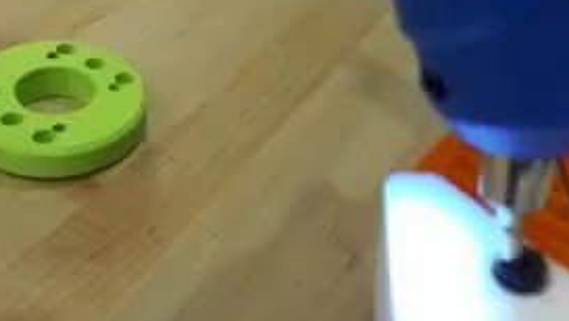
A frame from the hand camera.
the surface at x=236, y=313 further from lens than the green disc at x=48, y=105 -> nope
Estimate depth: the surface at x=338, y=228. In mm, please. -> The depth is 378 millimeters.
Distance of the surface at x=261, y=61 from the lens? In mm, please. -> The surface at x=261, y=61 sits about 468 millimeters away.
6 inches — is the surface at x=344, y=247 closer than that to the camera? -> nope
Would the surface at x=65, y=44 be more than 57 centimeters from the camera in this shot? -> nope
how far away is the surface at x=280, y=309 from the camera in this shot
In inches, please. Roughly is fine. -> About 13 inches.
